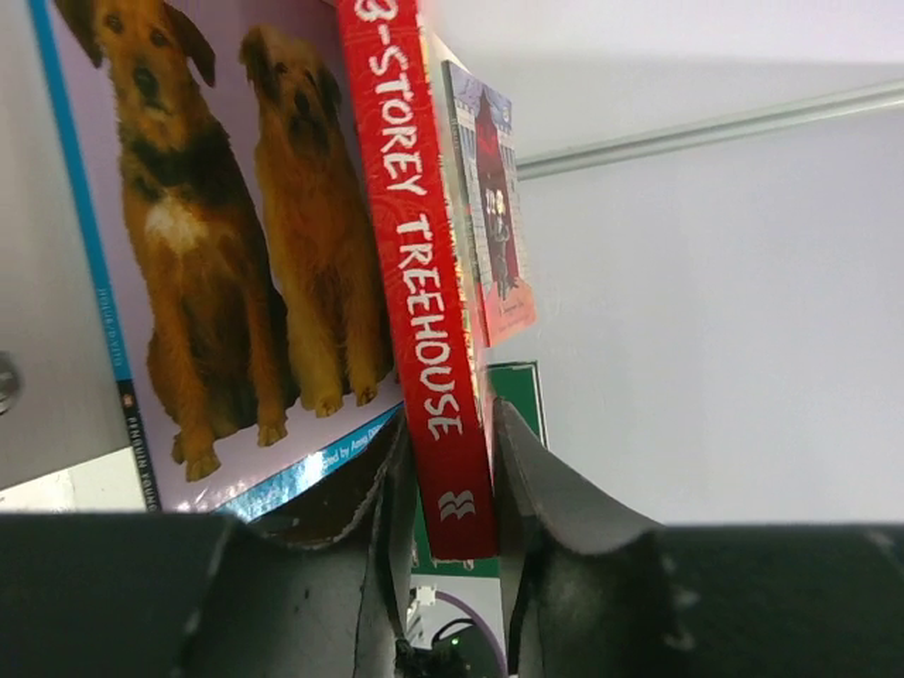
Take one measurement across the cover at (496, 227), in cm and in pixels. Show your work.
Real span ≈ 19.6 cm
Opposite edges: (475, 78), (512, 334)
Apparent span = √((512 - 475)² + (334 - 78)²) = 259 px
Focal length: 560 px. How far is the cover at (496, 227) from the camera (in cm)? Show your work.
Depth = focal length × real span / apparent span = 560 × 19.6 / 259 = 42.4 cm
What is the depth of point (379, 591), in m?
0.086
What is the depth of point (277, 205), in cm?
18.1
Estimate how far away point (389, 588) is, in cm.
9.6
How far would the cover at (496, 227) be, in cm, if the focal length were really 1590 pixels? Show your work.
Depth = focal length × real span / apparent span = 1590 × 19.6 / 259 = 120.3 cm
